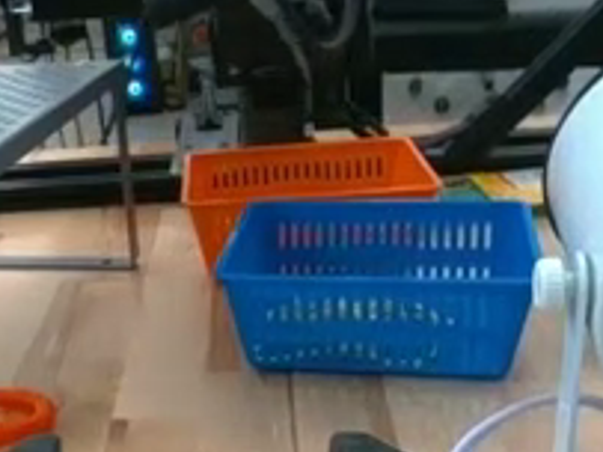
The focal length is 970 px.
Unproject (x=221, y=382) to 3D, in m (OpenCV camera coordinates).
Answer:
(-0.042, 0.079, 0.485)

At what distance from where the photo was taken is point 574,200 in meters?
0.340

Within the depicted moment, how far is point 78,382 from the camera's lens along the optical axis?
48.8 centimetres

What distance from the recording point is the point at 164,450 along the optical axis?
426 millimetres

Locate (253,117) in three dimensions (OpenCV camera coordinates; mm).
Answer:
(-39, -81, 745)

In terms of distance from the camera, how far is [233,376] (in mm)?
492

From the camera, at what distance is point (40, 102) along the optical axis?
19.58 inches

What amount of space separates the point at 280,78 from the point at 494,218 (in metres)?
0.241

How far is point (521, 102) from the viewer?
2.458 ft

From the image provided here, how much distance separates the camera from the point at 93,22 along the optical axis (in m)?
1.221

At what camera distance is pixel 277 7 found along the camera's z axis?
58.0cm

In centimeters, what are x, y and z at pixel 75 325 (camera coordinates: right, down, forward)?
(-13.3, 5.8, 55.0)

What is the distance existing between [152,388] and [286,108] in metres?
0.319

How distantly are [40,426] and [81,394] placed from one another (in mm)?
42

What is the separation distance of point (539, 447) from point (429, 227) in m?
0.162

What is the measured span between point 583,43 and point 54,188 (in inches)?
15.91

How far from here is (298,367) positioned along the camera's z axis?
48.7 cm
